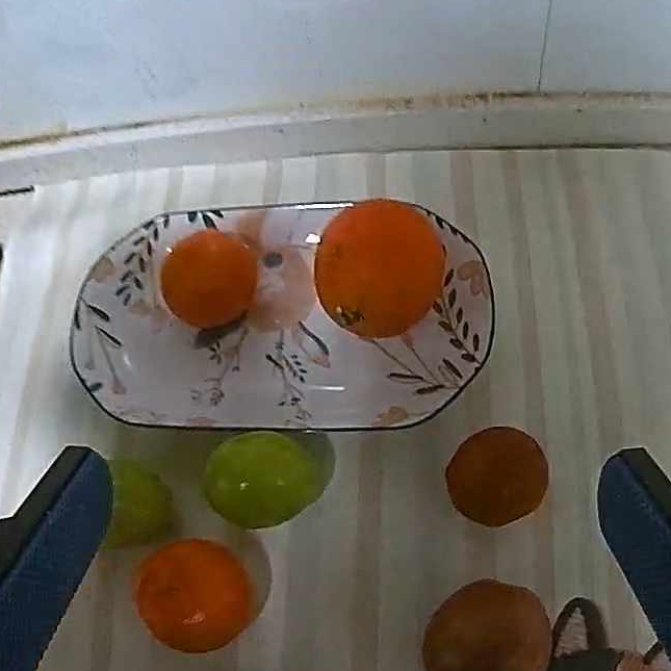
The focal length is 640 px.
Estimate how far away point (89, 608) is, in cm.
33.8
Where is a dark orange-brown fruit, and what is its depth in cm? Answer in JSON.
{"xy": [497, 474], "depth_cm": 31.4}
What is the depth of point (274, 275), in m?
0.43
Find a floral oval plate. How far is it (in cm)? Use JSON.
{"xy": [190, 390], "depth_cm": 39.7}
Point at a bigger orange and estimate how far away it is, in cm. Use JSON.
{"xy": [379, 269], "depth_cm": 35.0}
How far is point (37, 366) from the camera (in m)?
0.43
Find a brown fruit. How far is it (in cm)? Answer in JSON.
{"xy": [486, 641], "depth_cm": 26.8}
